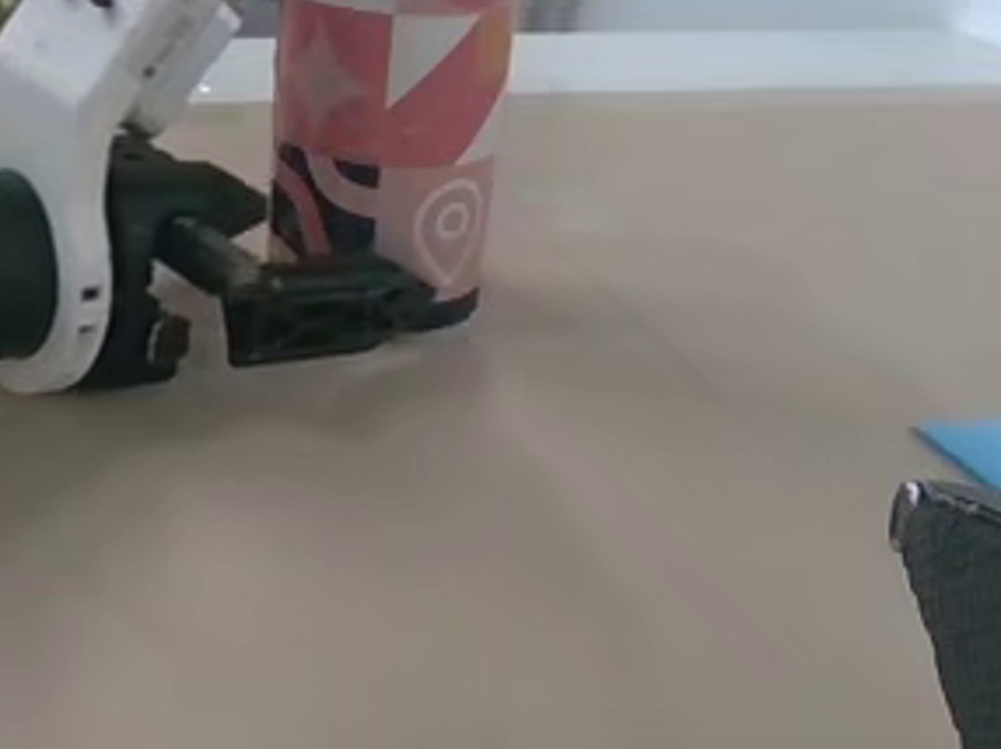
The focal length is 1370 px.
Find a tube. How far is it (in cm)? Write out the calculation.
Pixel: (404, 19)
Endpoints: (283, 29), (513, 45)
Span in pixels = sqrt((513 - 283)^2 + (45 - 29)^2) = 231 px
Physical span ≈ 6.5 cm
Distance = focal length * physical span / span in pixels = 1370 * 6.5 / 231 = 38.5 cm
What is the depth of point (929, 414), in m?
0.382
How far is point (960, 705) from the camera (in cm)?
9.5
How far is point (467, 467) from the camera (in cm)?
34.3
